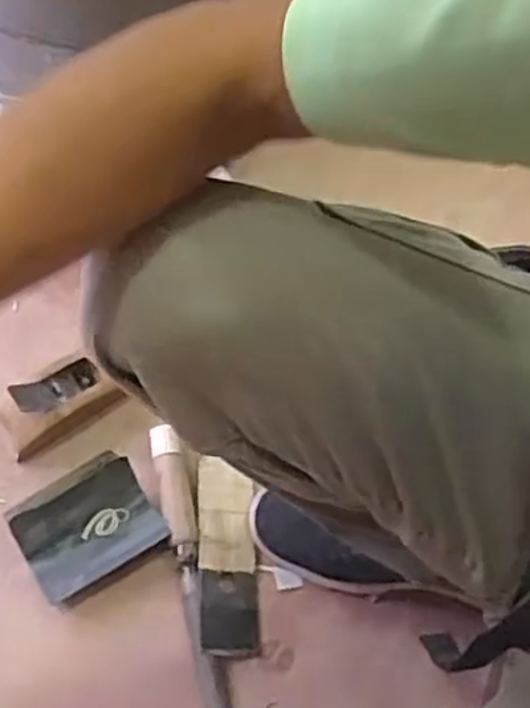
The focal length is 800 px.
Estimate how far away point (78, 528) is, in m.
0.66
